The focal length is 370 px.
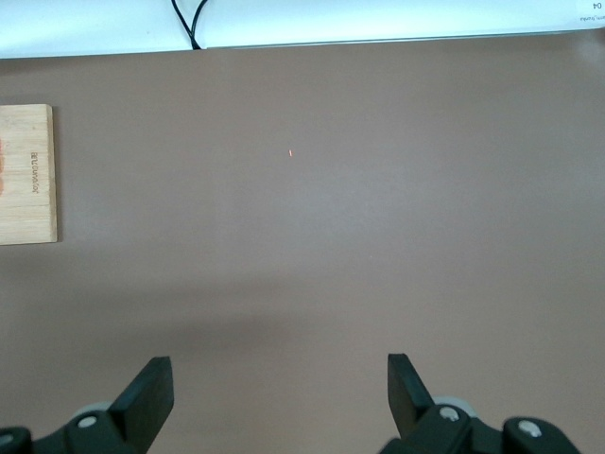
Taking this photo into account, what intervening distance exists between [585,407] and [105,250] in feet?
2.94

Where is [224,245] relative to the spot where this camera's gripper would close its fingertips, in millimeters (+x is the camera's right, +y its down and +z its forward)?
(-130, -30, 477)

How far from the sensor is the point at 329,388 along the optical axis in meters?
0.64

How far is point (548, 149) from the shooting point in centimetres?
65.8

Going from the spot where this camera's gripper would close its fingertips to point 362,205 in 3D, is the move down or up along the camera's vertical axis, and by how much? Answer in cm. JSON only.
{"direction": "up", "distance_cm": 10.0}

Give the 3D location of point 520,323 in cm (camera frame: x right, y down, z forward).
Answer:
(38.6, 17.1, 64.9)

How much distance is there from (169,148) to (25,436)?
0.60 meters

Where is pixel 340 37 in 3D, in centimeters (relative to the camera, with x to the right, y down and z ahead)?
(6.4, -34.3, 65.2)

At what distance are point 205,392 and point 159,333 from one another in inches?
5.12

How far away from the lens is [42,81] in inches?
25.26

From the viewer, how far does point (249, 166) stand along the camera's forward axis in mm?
645

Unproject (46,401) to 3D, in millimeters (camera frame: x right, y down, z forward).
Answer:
(-445, 298, 625)

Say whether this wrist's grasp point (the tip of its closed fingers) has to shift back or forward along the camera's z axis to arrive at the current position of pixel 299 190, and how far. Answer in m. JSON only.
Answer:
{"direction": "forward", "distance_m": 0.483}

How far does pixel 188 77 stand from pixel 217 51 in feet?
0.23

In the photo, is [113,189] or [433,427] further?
[113,189]

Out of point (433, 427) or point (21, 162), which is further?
point (21, 162)

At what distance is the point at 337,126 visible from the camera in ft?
2.13

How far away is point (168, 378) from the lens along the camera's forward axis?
149 millimetres

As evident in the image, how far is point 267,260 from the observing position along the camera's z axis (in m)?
0.64

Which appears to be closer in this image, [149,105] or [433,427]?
[433,427]

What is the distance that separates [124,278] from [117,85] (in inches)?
13.45

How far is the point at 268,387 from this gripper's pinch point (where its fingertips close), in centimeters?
52.2

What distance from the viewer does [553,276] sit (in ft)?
2.14

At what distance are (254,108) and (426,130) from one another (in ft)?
1.02

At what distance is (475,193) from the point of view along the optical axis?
65.3 centimetres
